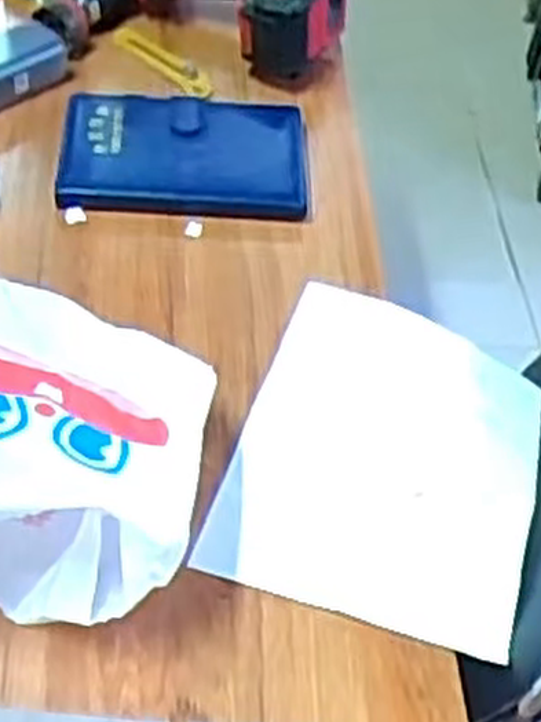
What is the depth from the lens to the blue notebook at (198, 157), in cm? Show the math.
Opposite edges: (60, 149), (307, 164)
Real size parallel to the image plane ≈ 21.6 cm
Apparent size = √((307 - 60)² + (164 - 149)²) = 247 px
Focal length ≈ 1100 px
Depth = focal length · real size / apparent size = 1100 · 21.6 / 247 = 96.2 cm
